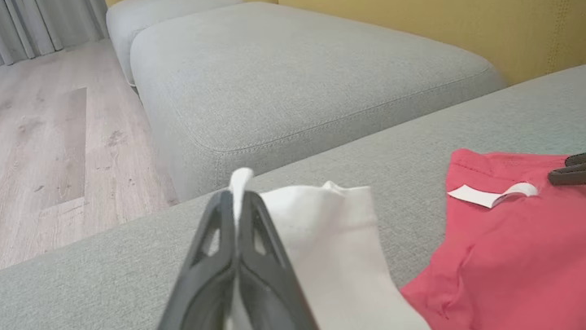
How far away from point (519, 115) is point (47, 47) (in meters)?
3.573

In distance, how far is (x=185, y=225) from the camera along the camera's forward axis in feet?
1.161

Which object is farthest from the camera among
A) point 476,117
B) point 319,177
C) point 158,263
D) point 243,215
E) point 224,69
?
point 224,69

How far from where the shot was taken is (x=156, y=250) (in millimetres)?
322

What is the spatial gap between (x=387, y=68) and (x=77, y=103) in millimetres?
1675

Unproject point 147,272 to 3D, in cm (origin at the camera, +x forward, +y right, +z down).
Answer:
(29.7, -11.3, 8.4)

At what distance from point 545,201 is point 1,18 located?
3740 millimetres

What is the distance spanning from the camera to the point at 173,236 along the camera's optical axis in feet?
1.116

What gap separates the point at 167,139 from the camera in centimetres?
74.1

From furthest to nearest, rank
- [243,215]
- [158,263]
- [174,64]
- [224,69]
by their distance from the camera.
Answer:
[174,64] > [224,69] > [158,263] > [243,215]

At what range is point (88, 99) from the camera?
187.7 centimetres

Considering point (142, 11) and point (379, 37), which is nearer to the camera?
point (379, 37)

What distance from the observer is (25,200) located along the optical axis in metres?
1.126

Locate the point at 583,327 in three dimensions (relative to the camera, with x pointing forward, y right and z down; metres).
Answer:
(0.182, 0.124, 0.070)

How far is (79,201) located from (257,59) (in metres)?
0.708

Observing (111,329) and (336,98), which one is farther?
(336,98)

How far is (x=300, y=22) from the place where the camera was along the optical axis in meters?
1.029

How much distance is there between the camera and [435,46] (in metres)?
0.779

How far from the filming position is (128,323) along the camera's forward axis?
0.254 m

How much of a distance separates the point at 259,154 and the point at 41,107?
1.825 m

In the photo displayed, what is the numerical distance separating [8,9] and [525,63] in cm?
350.8

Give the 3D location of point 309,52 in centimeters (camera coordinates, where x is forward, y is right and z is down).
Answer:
(78.3, 3.0, -21.8)

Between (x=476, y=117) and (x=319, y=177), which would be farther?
(x=476, y=117)
